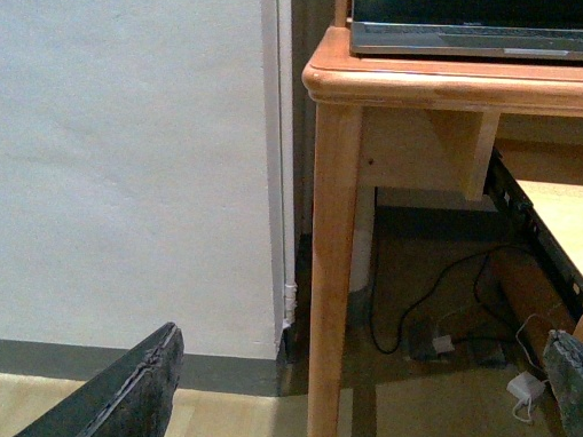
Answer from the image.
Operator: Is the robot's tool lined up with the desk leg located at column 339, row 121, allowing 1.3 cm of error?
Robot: No
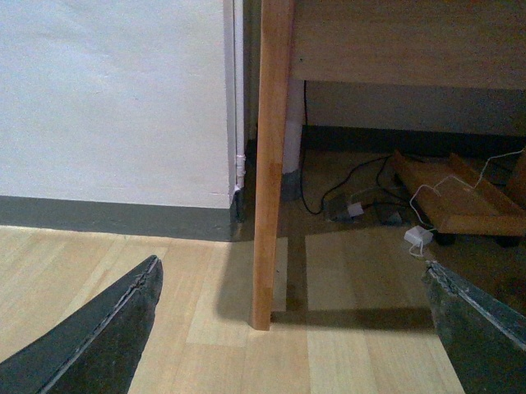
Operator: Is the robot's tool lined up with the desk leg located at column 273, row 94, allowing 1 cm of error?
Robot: No
